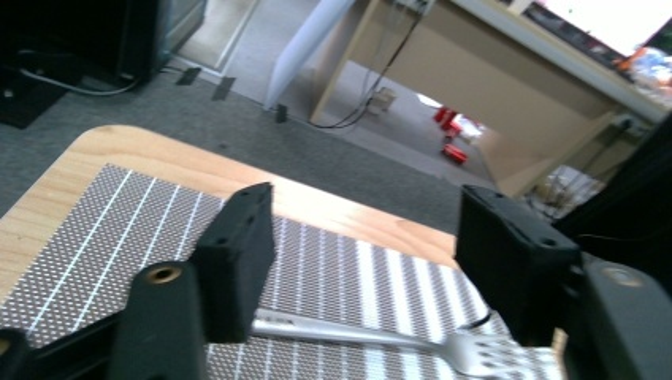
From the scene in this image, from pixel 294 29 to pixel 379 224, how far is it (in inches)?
87.62

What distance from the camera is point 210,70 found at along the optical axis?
1468 mm

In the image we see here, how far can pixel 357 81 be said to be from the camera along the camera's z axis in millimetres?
2060

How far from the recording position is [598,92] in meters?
1.428

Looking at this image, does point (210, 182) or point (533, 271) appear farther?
point (210, 182)

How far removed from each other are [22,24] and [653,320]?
1.318 meters

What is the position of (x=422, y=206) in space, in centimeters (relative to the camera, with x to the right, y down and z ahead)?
(37.6, 7.3, 148.7)

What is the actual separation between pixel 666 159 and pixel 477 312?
138.0 cm

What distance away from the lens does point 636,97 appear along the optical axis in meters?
1.411

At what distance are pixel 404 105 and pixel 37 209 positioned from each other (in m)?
2.164

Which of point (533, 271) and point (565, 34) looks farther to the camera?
point (565, 34)

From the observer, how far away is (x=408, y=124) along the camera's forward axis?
2001 millimetres

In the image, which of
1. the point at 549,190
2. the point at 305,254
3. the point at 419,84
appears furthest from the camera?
the point at 549,190

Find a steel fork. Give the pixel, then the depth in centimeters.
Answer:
(381, 339), 18.5 centimeters

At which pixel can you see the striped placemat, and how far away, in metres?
(102, 238), 0.156 metres

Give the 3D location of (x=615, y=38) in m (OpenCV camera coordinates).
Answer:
(1.297, -0.699, 1.579)

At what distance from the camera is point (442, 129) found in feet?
7.144

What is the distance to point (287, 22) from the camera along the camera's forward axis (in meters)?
2.212

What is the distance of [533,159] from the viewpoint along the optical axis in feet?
5.927
